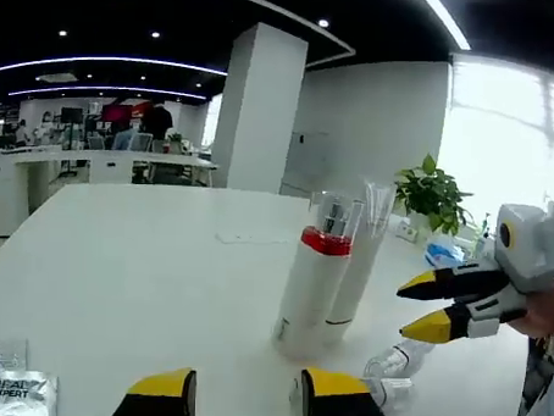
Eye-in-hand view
In the actual world, the spot at x=278, y=133 is how far from the spot at x=208, y=344? 2.72 meters.
Estimate the camera's range to the spot at x=151, y=95. 4.89 meters.
Determine whether the spot at x=309, y=364 or the spot at x=286, y=127 is closer to the camera. The spot at x=309, y=364.
Quick one: depth of the spot at x=208, y=344? 0.22 meters.
